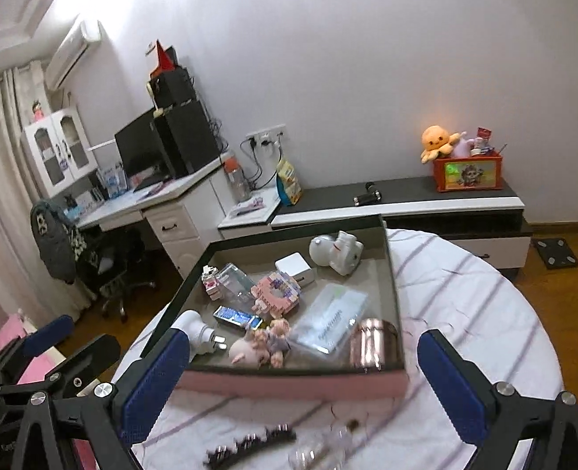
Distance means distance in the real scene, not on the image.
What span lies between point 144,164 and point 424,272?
1.825 metres

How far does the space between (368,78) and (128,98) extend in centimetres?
161.6

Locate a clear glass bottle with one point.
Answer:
[329,456]

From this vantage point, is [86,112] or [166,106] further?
[86,112]

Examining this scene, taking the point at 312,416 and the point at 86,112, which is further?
the point at 86,112

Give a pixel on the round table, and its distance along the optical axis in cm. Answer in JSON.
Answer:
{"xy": [461, 305], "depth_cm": 24.9}

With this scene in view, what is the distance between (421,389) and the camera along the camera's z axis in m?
0.191

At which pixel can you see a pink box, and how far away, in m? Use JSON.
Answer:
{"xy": [289, 383], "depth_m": 0.205}

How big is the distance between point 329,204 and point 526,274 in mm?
1075

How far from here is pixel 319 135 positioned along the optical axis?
1356 millimetres

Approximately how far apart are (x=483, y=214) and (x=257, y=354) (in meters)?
1.089

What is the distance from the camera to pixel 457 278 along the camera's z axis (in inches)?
11.10

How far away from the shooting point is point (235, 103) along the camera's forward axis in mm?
1395

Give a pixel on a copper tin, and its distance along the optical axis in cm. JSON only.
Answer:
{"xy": [374, 344], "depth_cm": 20.8}

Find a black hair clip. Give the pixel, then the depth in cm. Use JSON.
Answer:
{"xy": [249, 444], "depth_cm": 18.9}

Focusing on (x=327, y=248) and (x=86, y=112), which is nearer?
(x=327, y=248)

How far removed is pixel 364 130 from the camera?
126.6 centimetres

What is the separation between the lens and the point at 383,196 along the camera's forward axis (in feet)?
3.930

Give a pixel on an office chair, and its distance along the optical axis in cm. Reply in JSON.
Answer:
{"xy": [99, 260], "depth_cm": 158.7}

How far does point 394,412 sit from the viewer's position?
0.183 meters

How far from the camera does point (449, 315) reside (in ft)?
0.806

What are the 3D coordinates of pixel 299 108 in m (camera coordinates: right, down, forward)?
(0.047, -0.653, 1.311)

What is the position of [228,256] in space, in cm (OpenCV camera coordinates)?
(-9.9, 3.5, 44.2)
